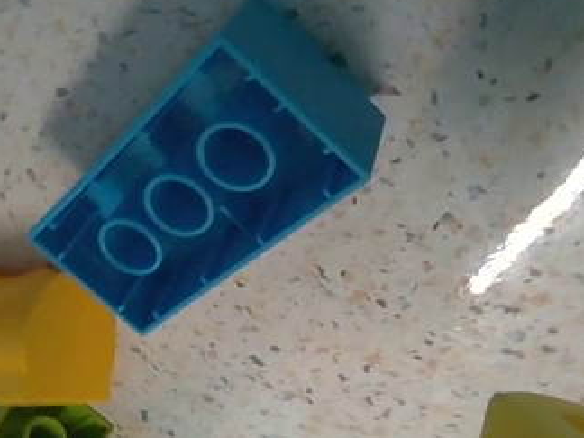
### I'd like the distance from the camera to the blue brick @ (209, 168). In inches, please.
about 4.5 in

### Identify the one closer to the camera: the spot at (467, 105) or the spot at (110, 134).
the spot at (467, 105)

### Out of the spot at (195, 184) and the spot at (179, 325), which is closer in?
the spot at (195, 184)

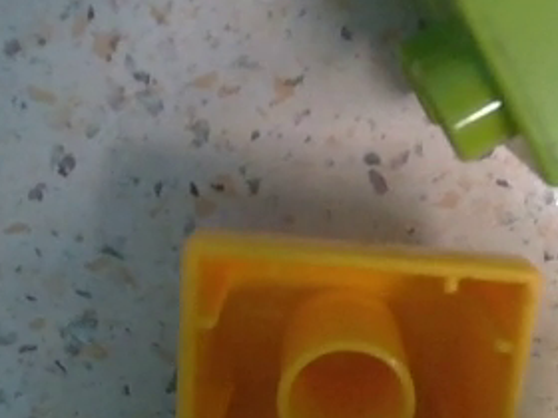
### I'd like the distance from the camera to the spot at (371, 132). In inches, please.
about 3.4 in

### Out of the spot at (14, 389) and the orange brick @ (345, 323), which is closer in?
the orange brick @ (345, 323)

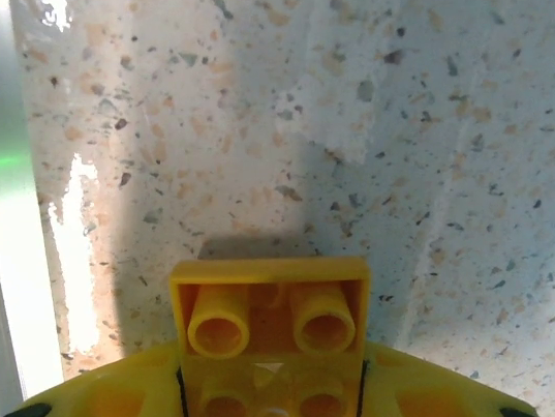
### I'd like the distance from the camera to the spot at (243, 407). In inches, please.
about 2.7 in

